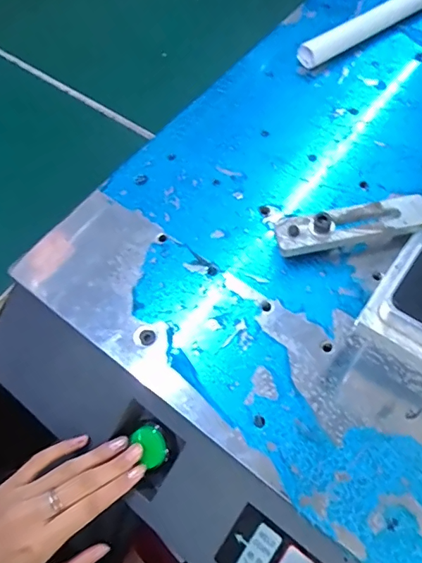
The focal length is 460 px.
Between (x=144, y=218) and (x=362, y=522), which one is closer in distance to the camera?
(x=362, y=522)

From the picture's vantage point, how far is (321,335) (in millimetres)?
367

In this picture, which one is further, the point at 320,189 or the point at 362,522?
the point at 320,189

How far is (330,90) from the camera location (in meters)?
0.49

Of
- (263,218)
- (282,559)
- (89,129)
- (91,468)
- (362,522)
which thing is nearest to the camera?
(362,522)

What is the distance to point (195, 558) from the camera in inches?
14.14

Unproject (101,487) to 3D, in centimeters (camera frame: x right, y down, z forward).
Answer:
(-8.6, 16.4, 37.5)

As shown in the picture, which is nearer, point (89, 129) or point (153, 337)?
point (153, 337)

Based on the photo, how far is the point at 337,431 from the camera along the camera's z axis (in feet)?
1.09

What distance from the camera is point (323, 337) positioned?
0.37 meters

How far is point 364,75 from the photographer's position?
49.6cm

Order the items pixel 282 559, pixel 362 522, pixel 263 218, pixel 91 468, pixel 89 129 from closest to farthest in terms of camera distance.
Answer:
pixel 362 522, pixel 282 559, pixel 91 468, pixel 263 218, pixel 89 129

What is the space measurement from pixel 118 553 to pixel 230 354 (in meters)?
0.36

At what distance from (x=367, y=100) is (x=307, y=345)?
0.951ft

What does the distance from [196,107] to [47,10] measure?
436 mm

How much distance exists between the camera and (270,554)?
13.27 inches

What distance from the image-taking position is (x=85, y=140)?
2.984 feet

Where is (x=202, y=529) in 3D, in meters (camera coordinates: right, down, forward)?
(-0.006, 0.192, 0.360)

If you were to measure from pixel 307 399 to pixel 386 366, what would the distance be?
6.8 centimetres

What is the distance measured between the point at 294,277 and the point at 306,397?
0.10 meters

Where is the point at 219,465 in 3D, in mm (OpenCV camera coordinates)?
(7, 144, 361)

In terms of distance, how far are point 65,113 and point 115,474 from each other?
682 mm

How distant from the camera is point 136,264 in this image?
422mm
